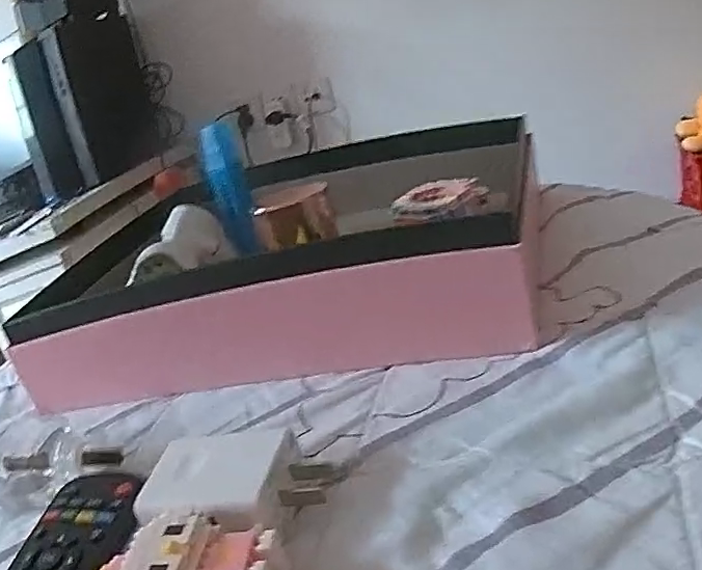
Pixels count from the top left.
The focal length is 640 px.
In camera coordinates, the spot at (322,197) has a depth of 36.1 centimetres.
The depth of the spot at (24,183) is 158.6 centimetres.
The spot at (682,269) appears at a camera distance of 27.6 centimetres.
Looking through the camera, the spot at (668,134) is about 122.5 centimetres away.
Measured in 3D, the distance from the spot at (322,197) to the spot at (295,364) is 11.7 centimetres.
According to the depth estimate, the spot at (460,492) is 18.0 centimetres from the camera.
